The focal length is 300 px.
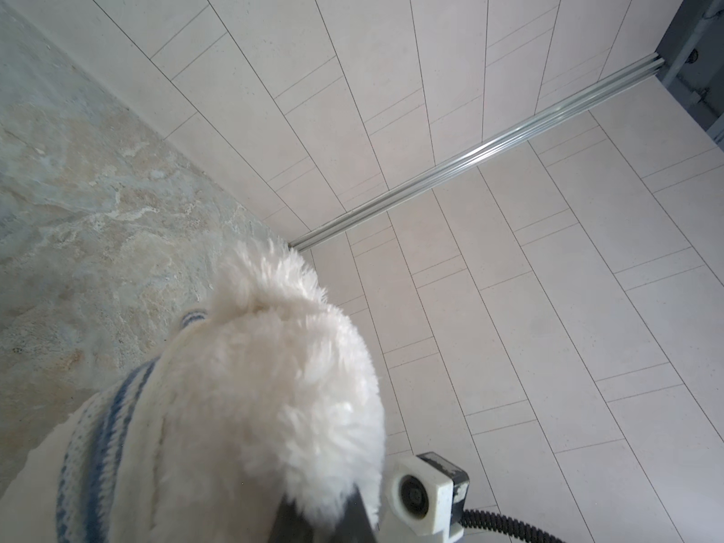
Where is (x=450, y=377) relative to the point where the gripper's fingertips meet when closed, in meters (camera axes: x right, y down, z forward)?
(0.211, 0.176, 0.635)

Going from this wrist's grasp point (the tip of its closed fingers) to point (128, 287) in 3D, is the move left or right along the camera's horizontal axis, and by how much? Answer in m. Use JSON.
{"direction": "left", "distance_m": 0.271}

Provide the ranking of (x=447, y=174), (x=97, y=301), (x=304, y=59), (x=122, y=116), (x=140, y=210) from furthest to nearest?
(x=447, y=174), (x=304, y=59), (x=122, y=116), (x=140, y=210), (x=97, y=301)

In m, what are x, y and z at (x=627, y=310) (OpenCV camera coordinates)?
(0.521, 0.076, 0.685)

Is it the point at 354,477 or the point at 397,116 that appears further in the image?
the point at 397,116

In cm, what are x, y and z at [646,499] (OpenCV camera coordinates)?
(49.1, 37.3, 58.6)

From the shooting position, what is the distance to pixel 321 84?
57.2 centimetres

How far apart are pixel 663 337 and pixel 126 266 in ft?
3.022

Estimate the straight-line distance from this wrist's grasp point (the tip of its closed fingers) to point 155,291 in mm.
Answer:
384

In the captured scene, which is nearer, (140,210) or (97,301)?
(97,301)

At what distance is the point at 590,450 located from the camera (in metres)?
0.625

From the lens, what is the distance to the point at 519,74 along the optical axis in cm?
71.3

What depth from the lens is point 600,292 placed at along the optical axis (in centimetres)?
70.8

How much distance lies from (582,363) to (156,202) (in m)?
0.839

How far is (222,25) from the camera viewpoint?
1.460 feet

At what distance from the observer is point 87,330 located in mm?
270

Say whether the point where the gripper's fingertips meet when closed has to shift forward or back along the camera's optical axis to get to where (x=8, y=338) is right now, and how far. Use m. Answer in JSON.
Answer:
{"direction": "forward", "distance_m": 0.119}

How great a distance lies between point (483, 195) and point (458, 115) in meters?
0.198

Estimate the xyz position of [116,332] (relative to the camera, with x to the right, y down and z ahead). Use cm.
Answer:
(-27.2, 6.3, 29.8)

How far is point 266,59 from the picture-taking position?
19.84 inches

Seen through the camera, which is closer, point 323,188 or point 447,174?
point 323,188

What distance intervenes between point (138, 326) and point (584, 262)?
847 millimetres

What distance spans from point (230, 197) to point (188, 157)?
4.33 inches

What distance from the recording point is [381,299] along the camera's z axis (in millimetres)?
827

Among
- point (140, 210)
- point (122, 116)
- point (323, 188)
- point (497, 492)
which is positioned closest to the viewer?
point (140, 210)

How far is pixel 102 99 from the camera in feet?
1.328

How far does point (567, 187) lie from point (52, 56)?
97.3 cm
